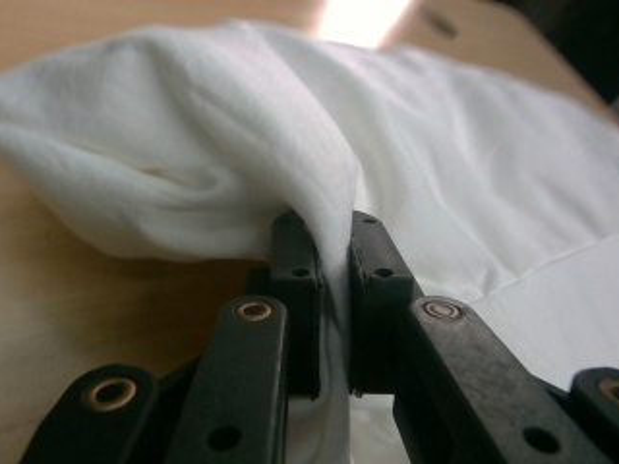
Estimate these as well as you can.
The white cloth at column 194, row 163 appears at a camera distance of 10.6 cm.
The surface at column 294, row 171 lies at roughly 9.8 cm from the camera.
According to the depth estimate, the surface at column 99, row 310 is 12.6 cm from the camera.
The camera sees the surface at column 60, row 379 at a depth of 11.2 cm.
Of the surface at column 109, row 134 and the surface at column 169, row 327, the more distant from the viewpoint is the surface at column 169, row 327.
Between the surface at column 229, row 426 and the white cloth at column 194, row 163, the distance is 7.2 cm.
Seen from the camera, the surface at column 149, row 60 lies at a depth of 10.6 cm.
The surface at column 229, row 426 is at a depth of 5.0 cm.
